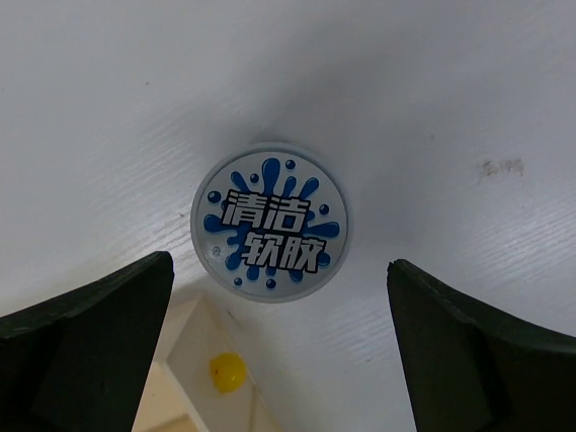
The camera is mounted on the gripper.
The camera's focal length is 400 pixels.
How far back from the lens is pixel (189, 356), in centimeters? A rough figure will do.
18 centimeters

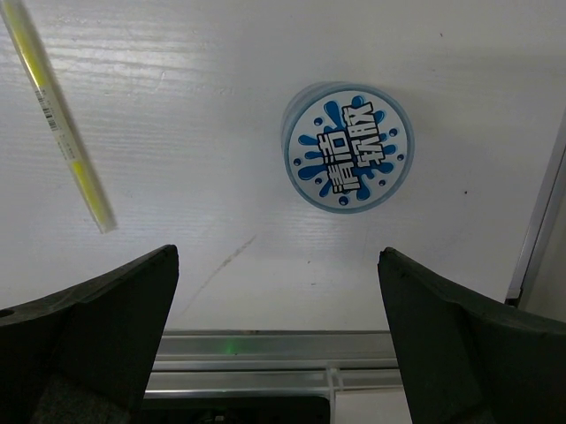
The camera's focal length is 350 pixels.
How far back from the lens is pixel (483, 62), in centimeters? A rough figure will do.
22 centimeters

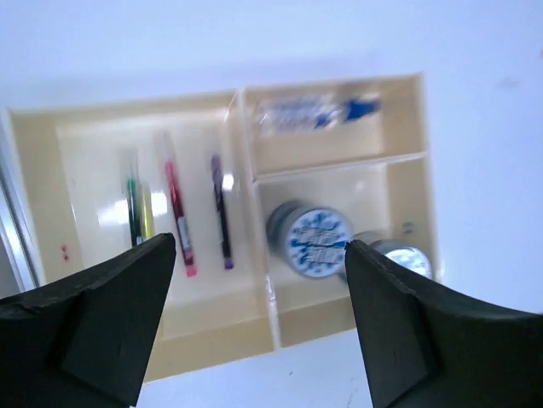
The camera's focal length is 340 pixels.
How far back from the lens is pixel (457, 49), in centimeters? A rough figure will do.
42 centimeters

